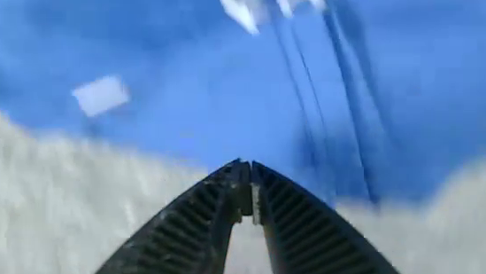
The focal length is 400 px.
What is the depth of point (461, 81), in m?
0.164
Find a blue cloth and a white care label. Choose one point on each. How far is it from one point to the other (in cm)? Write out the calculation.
Blue cloth: at (366, 97), depth ≈ 16.9 cm
White care label: at (103, 95), depth ≈ 17.2 cm
Difference in the image plane ≈ 11.2 cm
Depth difference = 17.2 - 16.9 = 0.3 cm
Straight-line distance = sqrt(difference in the image plane^2 + depth difference^2) = sqrt(11.2^2 + 0.3^2) = 11.2 cm
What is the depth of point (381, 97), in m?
0.169
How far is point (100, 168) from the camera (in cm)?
18.9
